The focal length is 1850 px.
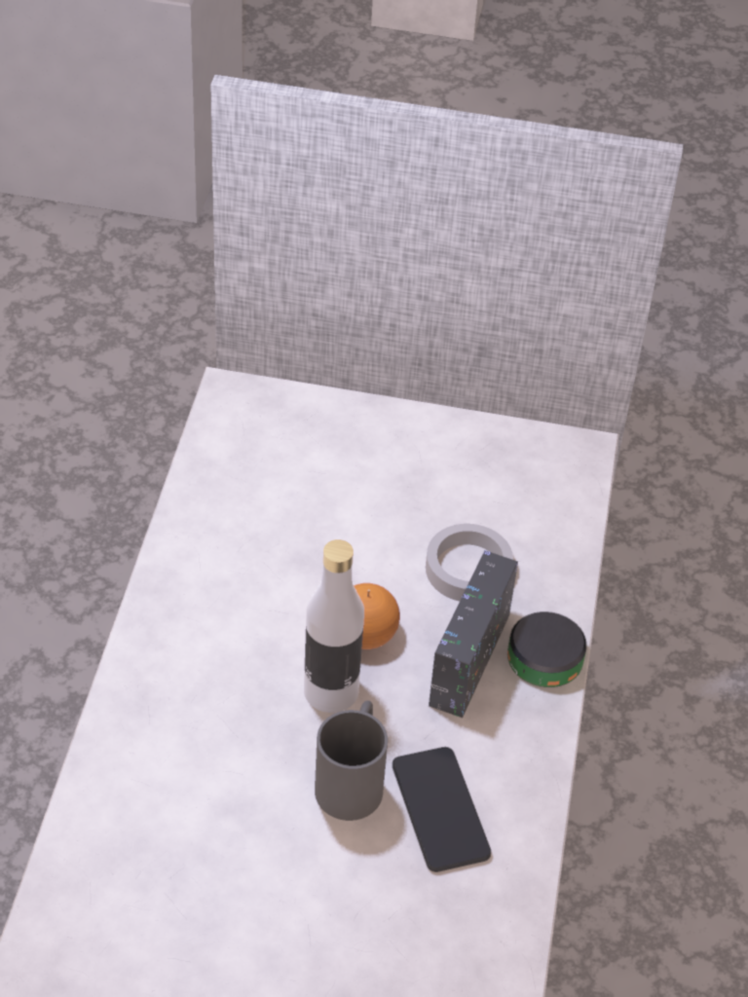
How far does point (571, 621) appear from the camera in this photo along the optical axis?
2.045m

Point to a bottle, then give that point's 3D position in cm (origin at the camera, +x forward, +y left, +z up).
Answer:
(334,634), at (189.0, 4.0, -13.9)

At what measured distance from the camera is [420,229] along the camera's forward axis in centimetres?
223.8

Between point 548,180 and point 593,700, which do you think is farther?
point 593,700

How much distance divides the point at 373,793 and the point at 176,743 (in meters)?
0.224

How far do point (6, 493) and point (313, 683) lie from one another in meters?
1.457

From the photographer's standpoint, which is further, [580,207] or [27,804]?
[27,804]

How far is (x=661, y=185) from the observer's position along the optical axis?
6.980 ft

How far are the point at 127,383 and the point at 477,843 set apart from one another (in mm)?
1797

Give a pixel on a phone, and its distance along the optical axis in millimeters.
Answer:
[441, 809], 1903 millimeters

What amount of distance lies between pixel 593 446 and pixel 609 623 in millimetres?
918

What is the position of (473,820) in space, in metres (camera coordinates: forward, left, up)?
(1.896, -0.102, -0.330)

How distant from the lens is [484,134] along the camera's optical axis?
2.121 metres

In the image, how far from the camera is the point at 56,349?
3.539 metres

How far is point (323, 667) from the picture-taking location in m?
1.933

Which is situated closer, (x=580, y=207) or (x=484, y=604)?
(x=484, y=604)

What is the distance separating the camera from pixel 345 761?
1.940 metres

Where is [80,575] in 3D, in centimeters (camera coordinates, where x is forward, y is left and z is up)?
(316.1, 50.1, -13.2)

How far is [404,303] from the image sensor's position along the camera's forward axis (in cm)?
232.8
